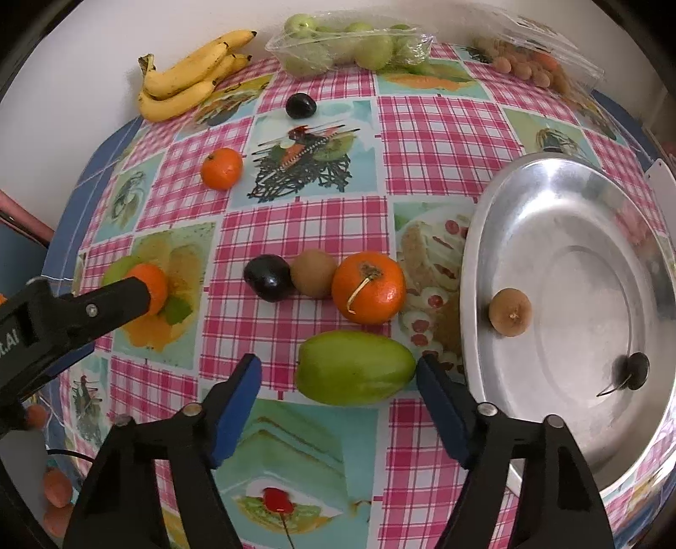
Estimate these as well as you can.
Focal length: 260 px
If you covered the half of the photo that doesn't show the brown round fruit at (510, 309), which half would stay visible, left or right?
right
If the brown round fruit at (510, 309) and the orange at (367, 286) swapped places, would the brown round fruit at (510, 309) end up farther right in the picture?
no
